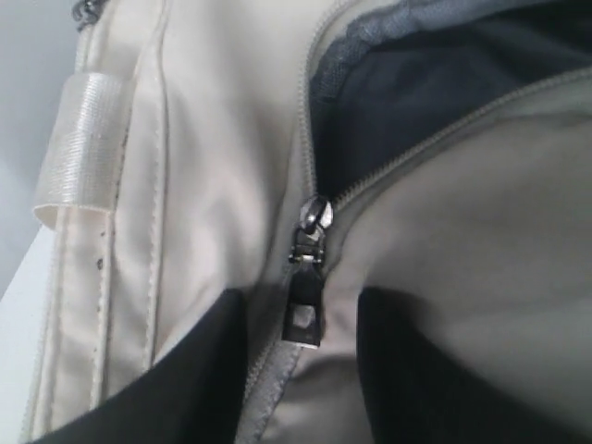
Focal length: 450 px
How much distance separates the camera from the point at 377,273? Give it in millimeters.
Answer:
Approximately 118 millimeters.
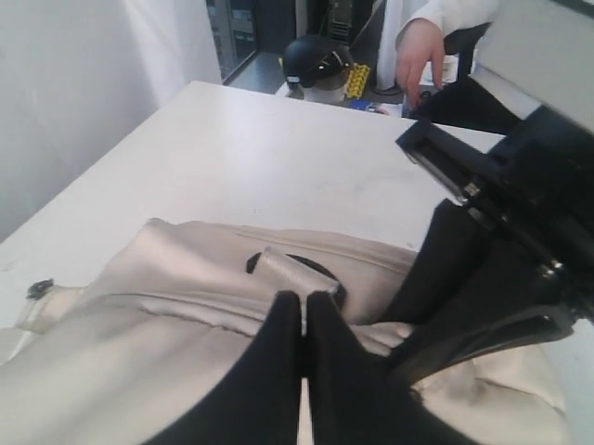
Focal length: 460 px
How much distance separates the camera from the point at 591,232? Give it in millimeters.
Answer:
Approximately 142 millimeters.
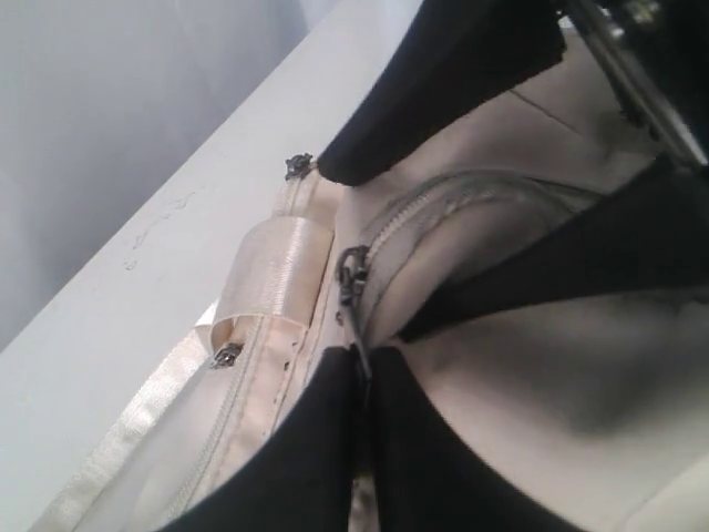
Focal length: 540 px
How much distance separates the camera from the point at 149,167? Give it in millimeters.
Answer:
Approximately 568 millimeters.
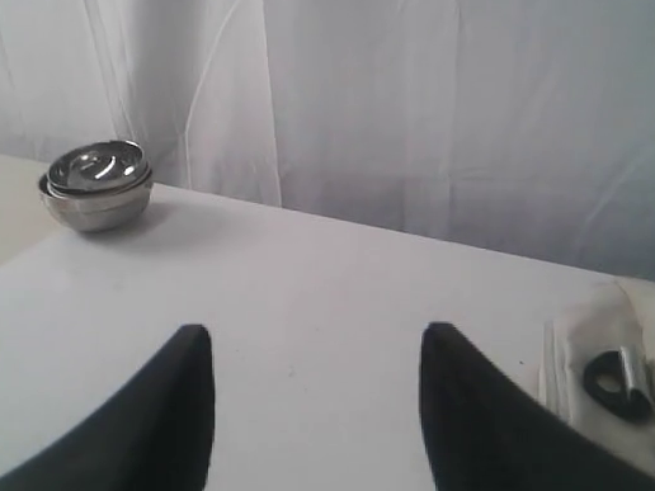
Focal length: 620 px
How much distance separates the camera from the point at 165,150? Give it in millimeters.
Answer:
Approximately 985 millimeters.
